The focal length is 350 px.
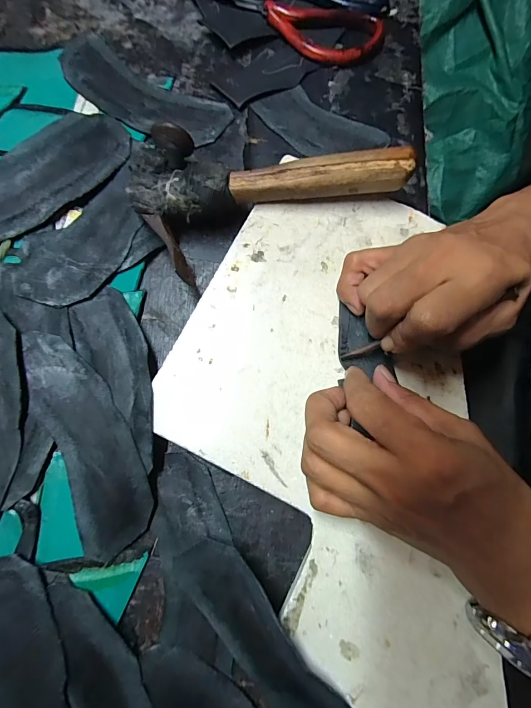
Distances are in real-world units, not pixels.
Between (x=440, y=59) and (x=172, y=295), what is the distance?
0.86m

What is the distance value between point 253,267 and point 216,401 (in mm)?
95

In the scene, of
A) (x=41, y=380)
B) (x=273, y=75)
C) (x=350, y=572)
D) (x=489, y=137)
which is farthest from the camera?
(x=489, y=137)

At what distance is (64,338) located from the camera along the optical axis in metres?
0.24

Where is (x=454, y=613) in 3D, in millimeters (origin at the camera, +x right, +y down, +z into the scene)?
(107, 147, 201)

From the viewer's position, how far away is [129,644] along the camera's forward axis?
0.697 ft

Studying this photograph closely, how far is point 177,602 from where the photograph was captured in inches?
8.54

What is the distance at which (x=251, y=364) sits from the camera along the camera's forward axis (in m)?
0.23

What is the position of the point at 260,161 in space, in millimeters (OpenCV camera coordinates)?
(-4, -156, 288)

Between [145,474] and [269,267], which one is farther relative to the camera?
[269,267]

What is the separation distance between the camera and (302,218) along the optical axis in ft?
0.83

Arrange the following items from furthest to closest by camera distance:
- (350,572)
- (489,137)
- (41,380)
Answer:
(489,137) → (41,380) → (350,572)

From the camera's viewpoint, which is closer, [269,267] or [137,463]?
[137,463]

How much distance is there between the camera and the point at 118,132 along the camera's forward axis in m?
0.28

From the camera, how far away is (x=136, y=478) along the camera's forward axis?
22.1 cm

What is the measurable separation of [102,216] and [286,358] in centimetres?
17.3

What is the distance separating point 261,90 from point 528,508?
34.3 cm

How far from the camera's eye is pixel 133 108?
29.0cm

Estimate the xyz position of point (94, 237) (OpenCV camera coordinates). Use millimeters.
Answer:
(-124, -84, 256)

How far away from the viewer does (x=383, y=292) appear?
19.0 centimetres

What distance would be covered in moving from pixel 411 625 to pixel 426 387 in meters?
0.14

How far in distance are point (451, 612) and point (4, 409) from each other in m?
0.29

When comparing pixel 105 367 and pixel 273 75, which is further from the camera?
pixel 273 75
